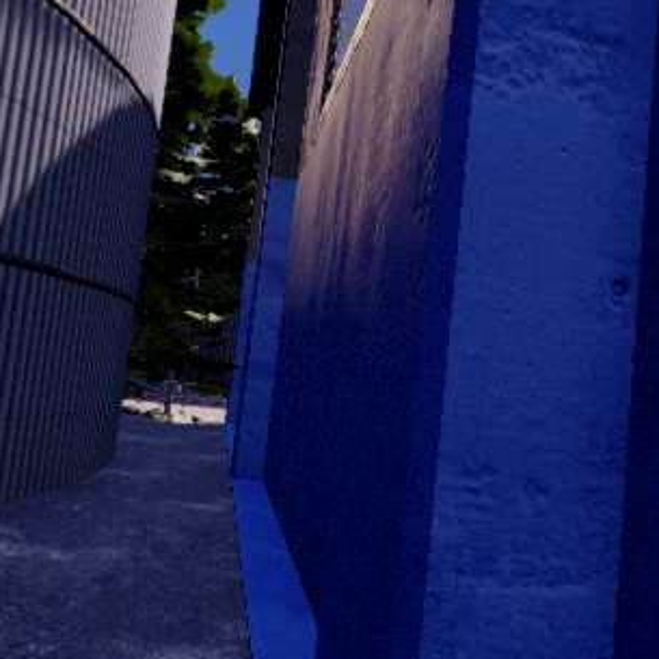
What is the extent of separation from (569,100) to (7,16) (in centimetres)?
769

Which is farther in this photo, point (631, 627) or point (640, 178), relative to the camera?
point (640, 178)

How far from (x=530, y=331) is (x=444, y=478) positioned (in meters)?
0.39

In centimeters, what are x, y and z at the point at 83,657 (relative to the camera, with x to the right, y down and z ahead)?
(-152, 203, 436)

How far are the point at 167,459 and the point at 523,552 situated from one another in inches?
475

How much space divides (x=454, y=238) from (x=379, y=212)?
2.22 ft

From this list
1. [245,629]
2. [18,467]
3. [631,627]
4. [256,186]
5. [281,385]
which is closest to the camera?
[631,627]

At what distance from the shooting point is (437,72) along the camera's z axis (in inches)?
67.0

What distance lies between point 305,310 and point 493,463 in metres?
6.71

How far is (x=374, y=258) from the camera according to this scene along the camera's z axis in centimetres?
219

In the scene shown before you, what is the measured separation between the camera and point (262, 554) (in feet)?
22.9

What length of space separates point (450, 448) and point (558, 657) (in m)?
0.53

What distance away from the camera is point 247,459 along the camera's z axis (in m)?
11.3

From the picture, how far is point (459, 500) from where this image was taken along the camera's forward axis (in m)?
1.53

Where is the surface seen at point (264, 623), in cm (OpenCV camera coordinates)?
(-47, 215, 514)

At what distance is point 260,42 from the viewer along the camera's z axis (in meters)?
17.4

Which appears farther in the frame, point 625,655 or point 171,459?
point 171,459

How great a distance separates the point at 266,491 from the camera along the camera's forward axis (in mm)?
10355

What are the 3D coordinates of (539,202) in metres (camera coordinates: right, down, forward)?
(0.49, -0.30, 1.59)

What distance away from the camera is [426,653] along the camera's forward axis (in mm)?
1502

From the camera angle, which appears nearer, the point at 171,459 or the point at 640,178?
the point at 640,178

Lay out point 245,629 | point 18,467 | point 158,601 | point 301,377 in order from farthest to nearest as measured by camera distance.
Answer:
1. point 18,467
2. point 301,377
3. point 158,601
4. point 245,629

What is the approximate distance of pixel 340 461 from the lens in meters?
2.36
